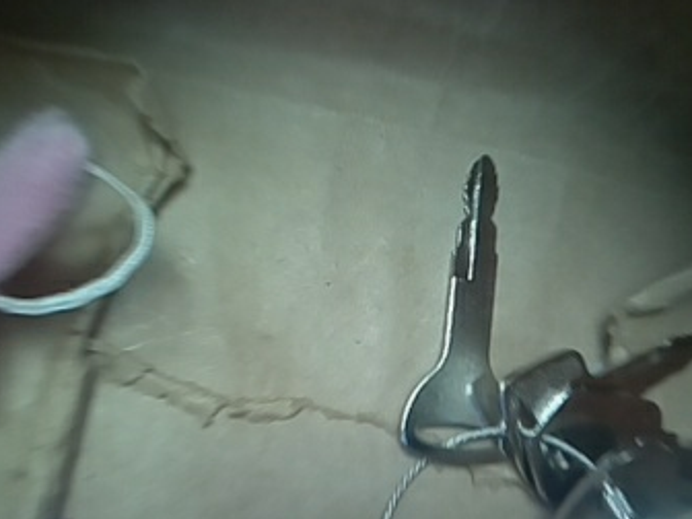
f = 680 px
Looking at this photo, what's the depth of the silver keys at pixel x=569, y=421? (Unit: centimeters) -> roughly 12.8cm
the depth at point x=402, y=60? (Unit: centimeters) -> roughly 14.5cm
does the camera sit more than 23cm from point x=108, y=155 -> nope
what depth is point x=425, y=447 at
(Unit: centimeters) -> roughly 13.2cm
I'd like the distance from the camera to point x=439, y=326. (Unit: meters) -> roughly 0.138m
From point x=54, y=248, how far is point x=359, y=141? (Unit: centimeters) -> roughly 6.4cm
